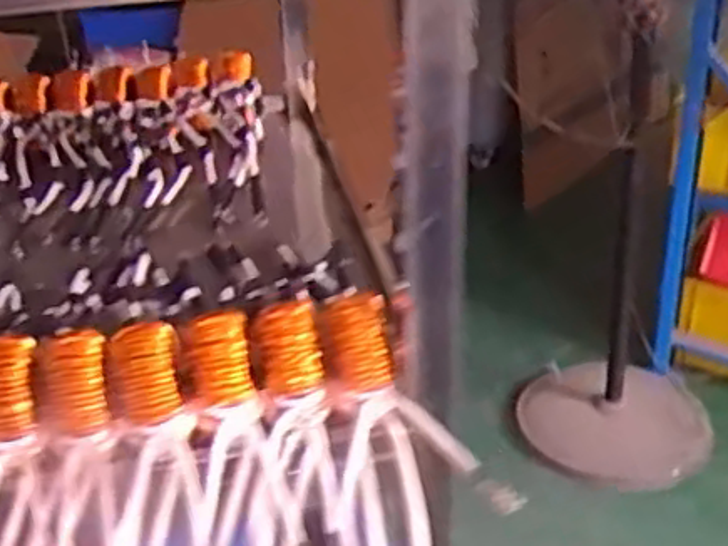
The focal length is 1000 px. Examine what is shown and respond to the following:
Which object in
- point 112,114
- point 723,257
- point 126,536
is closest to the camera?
point 126,536

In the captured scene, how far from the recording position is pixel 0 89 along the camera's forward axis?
1.25m

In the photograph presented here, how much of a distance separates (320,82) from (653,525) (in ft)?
3.80

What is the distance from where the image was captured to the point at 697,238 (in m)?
2.27

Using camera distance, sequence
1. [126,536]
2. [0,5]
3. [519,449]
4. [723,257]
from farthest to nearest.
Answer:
[723,257]
[519,449]
[126,536]
[0,5]

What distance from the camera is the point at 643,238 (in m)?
2.38

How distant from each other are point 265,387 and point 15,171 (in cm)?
65.4

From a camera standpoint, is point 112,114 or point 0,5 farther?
point 112,114

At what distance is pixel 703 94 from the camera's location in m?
2.11

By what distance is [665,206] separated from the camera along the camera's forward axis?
2.30 metres

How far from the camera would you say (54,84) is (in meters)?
1.26

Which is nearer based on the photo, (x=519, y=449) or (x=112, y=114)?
(x=112, y=114)

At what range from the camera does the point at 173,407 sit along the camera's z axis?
2.347 ft

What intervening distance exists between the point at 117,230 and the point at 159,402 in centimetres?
40.6

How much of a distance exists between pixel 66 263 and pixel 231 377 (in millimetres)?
428

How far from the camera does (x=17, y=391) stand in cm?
70.3

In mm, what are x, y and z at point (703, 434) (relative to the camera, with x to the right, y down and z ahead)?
(719, 342, 2148)

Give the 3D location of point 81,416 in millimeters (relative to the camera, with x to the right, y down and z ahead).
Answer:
(-201, 102, 704)

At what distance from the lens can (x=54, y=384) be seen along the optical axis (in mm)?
705

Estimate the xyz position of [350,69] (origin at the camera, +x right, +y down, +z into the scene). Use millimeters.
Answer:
(-19, -280, 1375)

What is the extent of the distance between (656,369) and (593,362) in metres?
0.17

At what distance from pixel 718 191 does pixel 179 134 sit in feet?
4.65

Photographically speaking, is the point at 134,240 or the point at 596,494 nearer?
the point at 134,240
